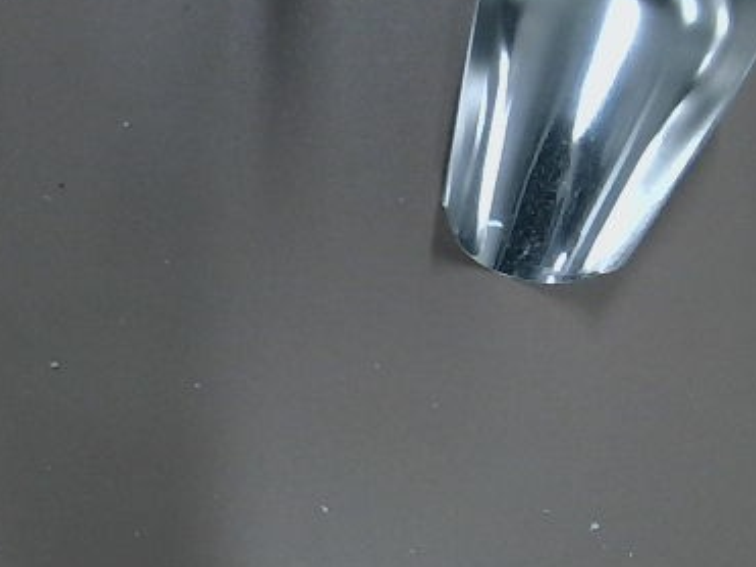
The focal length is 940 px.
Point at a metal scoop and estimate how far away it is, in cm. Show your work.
Position in the image: (626, 1)
Opposite edges: (470, 50), (728, 102)
Size in pixels = sqrt((728 - 470)^2 + (102 - 50)^2) = 263 px
Actual size: about 9.1 cm
Distance = focal length * actual size / size in pixels = 940 * 9.1 / 263 = 32.5 cm
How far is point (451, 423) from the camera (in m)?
0.361
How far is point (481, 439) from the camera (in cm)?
36.1
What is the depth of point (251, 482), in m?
0.363
